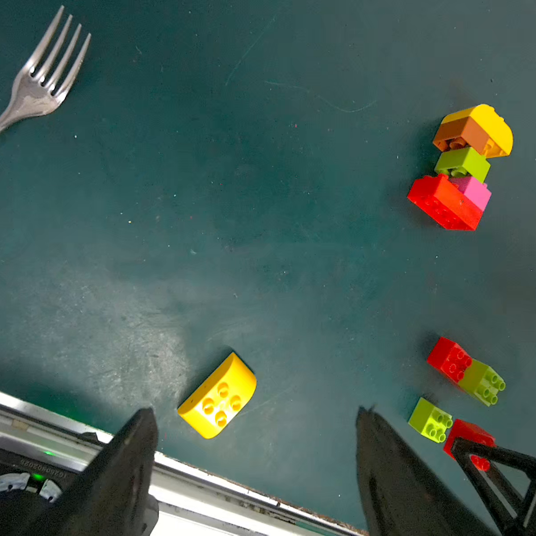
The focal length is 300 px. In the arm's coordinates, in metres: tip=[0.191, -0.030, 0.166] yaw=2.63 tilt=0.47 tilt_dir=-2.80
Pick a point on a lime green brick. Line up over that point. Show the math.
Lime green brick: pixel (431, 421)
Spot straight below the gripper: (197, 303)
Offset right in the picture ≈ 0.234 m
Offset up in the picture ≈ -0.133 m
Picture right, in the arm's axes = (cos(yaw), sin(yaw)) = (cos(2.63), sin(2.63)) = (-0.872, 0.490)
Picture up, in the arm's axes = (-sin(yaw), cos(yaw)) = (-0.490, -0.872)
Move = offset right * picture right + offset up * picture up = 0.234 * (-0.872, 0.490) + (-0.133) * (-0.490, -0.872) = (-0.139, 0.231) m
Target = tip + move = (0.191, -0.030) + (-0.139, 0.231) = (0.052, 0.201) m
Length of the move = sqrt((-0.139)^2 + 0.231^2) = 0.270 m
Lined up to begin with (within 0.02 m)? 0.270 >= 0.02, so no
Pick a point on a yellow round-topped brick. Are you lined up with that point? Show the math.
Yellow round-topped brick: pixel (217, 400)
Spot straight below the gripper: (197, 303)
Offset right in the picture ≈ 0.011 m
Offset up in the picture ≈ -0.070 m
Picture right, in the arm's axes = (cos(yaw), sin(yaw)) = (cos(2.63), sin(2.63)) = (-0.872, 0.490)
Picture up, in the arm's axes = (-sin(yaw), cos(yaw)) = (-0.490, -0.872)
Move = offset right * picture right + offset up * picture up = 0.011 * (-0.872, 0.490) + (-0.070) * (-0.490, -0.872) = (0.025, 0.066) m
Target = tip + move = (0.191, -0.030) + (0.025, 0.066) = (0.216, 0.036) m
Length of the move = sqrt(0.025^2 + 0.066^2) = 0.071 m
Lined up (within 0.02 m)? 0.071 >= 0.02, so no
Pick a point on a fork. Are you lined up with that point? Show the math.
Fork: pixel (38, 94)
Spot straight below the gripper: (197, 303)
Offset right in the picture ≈ -0.098 m
Offset up in the picture ≈ 0.139 m
Picture right, in the arm's axes = (cos(yaw), sin(yaw)) = (cos(2.63), sin(2.63)) = (-0.872, 0.490)
Picture up, in the arm's axes = (-sin(yaw), cos(yaw)) = (-0.490, -0.872)
Move = offset right * picture right + offset up * picture up = -0.098 * (-0.872, 0.490) + 0.139 * (-0.490, -0.872) = (0.017, -0.169) m
Target = tip + move = (0.191, -0.030) + (0.017, -0.169) = (0.208, -0.199) m
Length of the move = sqrt(0.017^2 + (-0.169)^2) = 0.170 m
Lined up (within 0.02 m)? 0.170 >= 0.02, so no
